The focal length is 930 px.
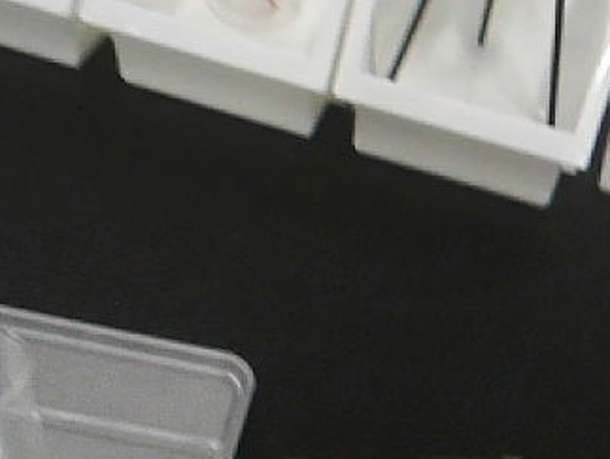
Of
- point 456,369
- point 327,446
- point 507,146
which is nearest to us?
point 327,446

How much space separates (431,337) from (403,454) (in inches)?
3.04

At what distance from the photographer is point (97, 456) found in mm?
419

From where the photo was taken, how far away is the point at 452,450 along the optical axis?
44.3cm

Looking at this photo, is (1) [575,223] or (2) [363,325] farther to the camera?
(1) [575,223]

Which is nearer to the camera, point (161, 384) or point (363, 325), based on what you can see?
point (161, 384)

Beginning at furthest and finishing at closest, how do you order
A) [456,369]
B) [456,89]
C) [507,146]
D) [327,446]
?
[456,89], [507,146], [456,369], [327,446]

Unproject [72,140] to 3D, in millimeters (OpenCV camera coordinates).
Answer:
(-137, -52, 582)

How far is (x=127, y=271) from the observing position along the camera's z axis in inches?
20.09

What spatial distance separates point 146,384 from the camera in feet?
1.476

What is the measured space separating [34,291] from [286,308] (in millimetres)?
127

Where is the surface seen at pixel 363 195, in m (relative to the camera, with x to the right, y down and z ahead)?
(0.036, -0.021, 0.571)

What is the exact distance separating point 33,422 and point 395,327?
0.185 metres

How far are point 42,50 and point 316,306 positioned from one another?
10.50 inches

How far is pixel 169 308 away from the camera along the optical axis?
1.616 feet

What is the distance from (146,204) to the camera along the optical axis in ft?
1.800

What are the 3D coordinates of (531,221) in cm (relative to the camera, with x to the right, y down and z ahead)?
(14.0, -0.5, 56.8)

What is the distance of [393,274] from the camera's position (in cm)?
52.5

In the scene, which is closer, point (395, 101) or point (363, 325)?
point (363, 325)

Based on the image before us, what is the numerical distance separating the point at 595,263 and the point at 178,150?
262 millimetres

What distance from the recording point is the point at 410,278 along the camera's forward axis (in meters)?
0.524

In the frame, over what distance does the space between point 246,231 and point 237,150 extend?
0.072 m

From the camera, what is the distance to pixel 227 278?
20.16 inches
